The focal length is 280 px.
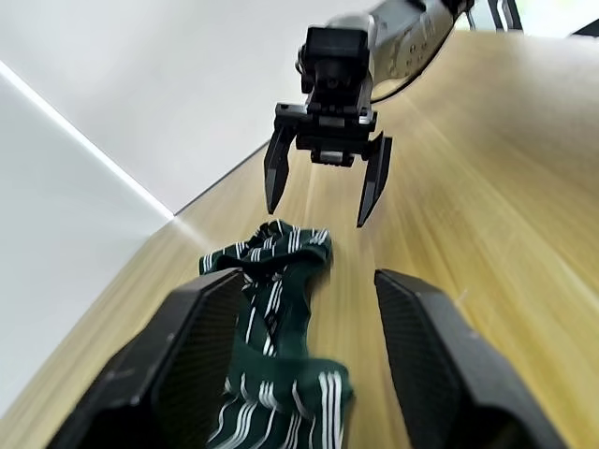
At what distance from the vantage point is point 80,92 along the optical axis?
735 mm

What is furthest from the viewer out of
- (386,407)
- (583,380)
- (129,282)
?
(129,282)

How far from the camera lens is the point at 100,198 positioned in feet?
2.62

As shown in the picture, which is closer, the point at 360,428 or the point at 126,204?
the point at 360,428

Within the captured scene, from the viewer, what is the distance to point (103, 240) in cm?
77.4

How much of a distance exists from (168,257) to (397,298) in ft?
1.92

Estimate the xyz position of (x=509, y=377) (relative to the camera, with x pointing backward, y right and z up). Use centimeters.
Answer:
(-5.0, 3.7, -2.3)

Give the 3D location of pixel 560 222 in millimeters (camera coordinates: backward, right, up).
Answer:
(-149, 136, 12)

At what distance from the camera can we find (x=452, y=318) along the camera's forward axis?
0.210 ft

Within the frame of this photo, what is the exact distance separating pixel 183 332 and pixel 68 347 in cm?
71.2

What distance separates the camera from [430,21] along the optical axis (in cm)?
25.3

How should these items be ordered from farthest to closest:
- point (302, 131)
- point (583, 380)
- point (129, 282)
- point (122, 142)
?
point (122, 142), point (129, 282), point (302, 131), point (583, 380)

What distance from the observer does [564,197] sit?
0.16m

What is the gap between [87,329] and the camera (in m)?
0.59

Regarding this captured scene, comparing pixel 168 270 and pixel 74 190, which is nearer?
pixel 168 270

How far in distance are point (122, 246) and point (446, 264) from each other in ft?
2.87

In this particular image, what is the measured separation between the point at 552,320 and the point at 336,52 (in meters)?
0.20

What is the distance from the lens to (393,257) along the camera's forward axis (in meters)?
0.21

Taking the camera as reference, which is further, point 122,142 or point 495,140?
point 122,142

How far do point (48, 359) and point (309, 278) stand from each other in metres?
0.70

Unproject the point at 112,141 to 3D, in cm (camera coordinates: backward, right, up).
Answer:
(-81.1, -53.9, 29.3)

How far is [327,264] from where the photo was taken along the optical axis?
0.25 m
